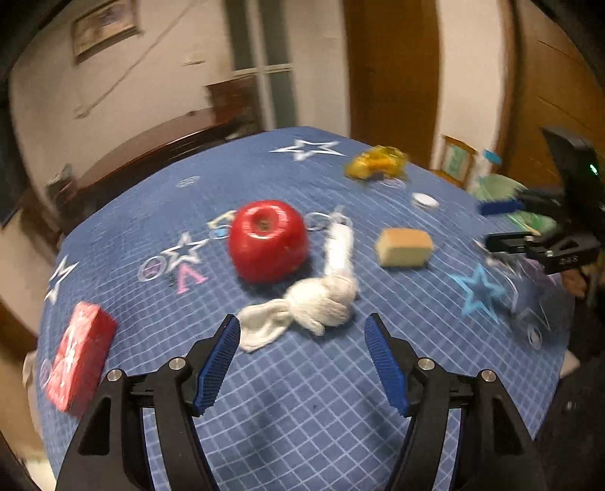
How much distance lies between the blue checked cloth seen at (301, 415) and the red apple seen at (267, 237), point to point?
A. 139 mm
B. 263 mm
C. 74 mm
A
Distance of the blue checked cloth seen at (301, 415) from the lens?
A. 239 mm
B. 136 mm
B
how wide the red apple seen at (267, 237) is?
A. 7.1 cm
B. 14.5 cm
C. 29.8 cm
A
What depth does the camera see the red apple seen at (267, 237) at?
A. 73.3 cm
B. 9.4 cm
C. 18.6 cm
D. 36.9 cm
C
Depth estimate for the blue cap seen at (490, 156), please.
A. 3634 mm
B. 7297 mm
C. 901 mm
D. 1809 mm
C
